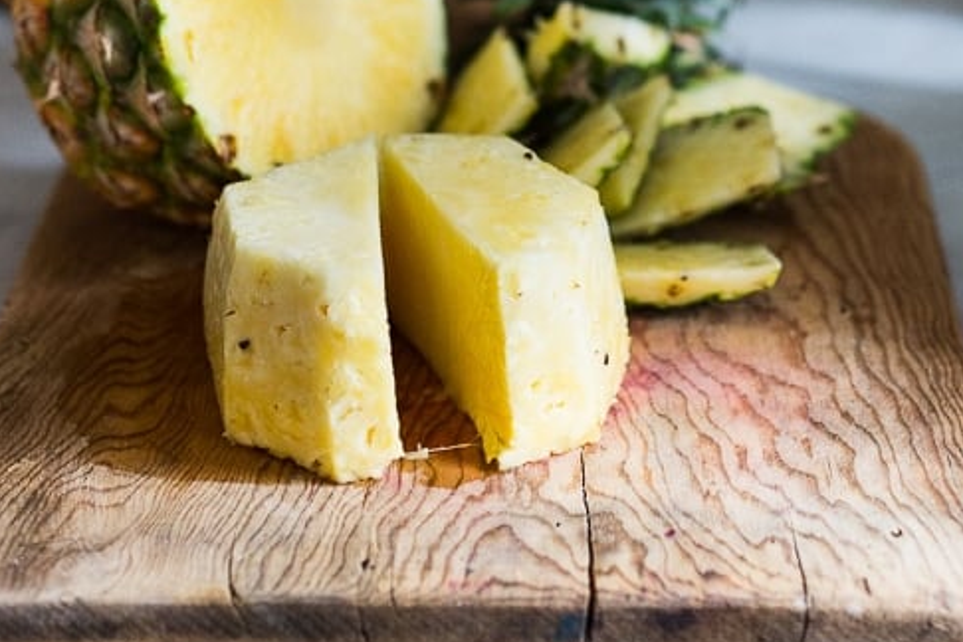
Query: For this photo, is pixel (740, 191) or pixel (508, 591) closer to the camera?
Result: Pixel (508, 591).
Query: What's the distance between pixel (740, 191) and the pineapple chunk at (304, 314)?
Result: 0.154m.
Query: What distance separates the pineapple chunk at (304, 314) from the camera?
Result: 0.775m.
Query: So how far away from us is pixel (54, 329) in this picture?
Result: 0.853m.
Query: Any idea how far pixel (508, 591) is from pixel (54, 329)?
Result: 0.174m.
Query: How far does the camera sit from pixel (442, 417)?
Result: 0.810m.
